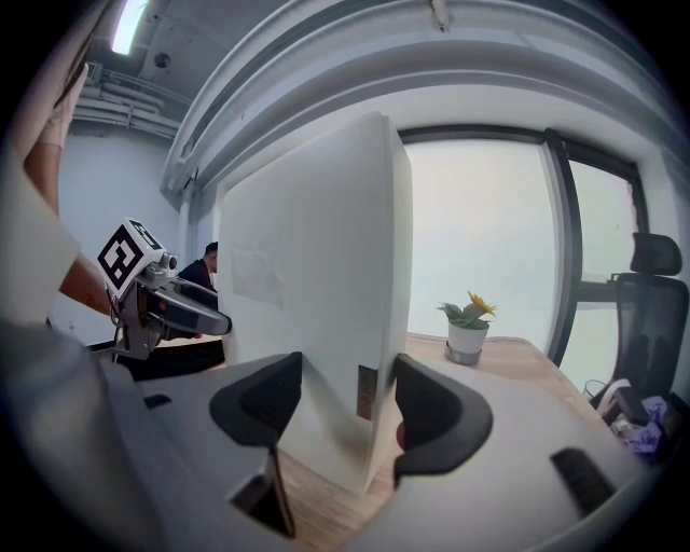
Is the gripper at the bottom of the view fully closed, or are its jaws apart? Its jaws are apart, with a large white object between them.
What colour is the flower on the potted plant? Yellow-orange
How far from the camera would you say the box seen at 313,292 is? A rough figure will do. Approx. 97 mm.
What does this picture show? A fisheye view from a gripper holding a large white box-like object over a wooden table, with a potted plant, a window, an office chair, another gripper device and people in the room.
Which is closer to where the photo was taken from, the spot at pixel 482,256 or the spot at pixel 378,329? The spot at pixel 378,329.
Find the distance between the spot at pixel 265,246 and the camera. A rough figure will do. Approx. 113 mm.
